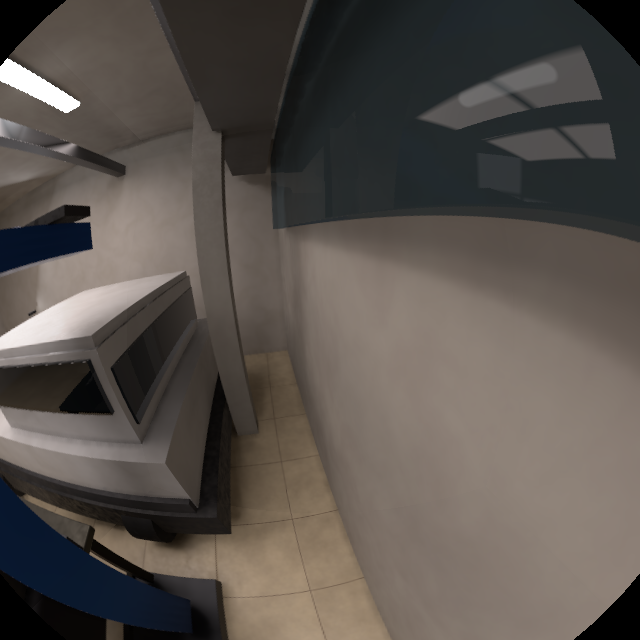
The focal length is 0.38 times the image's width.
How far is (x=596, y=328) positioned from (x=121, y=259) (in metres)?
4.301

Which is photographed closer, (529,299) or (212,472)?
(529,299)

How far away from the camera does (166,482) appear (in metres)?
0.916

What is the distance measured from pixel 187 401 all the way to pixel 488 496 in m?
1.635

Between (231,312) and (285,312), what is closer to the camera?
(231,312)

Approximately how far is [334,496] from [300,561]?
0.589m

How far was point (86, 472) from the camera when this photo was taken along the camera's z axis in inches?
30.74

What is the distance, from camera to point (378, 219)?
549 millimetres

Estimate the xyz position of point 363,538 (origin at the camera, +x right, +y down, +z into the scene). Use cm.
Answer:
(22.6, 113.3, 90.7)

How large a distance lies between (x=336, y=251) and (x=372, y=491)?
0.930 metres

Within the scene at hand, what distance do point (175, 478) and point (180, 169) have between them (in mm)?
3582

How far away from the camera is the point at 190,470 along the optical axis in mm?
1131

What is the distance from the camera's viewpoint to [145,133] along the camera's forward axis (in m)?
2.079

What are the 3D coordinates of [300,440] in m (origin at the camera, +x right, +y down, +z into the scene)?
(-0.189, 1.171, 2.192)

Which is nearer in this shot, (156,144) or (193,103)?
(193,103)

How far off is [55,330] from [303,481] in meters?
2.082

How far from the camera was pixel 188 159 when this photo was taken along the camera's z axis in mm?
2586

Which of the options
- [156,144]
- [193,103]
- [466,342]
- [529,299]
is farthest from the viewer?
[156,144]

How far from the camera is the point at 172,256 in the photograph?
9.897 feet

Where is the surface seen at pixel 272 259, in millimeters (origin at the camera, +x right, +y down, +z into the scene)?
(-682, -868, 3416)

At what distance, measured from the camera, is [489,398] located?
0.282 meters

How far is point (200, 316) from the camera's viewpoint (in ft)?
11.236

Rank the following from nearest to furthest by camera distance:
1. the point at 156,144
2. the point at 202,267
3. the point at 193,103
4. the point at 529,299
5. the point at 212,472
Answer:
the point at 529,299
the point at 212,472
the point at 202,267
the point at 193,103
the point at 156,144
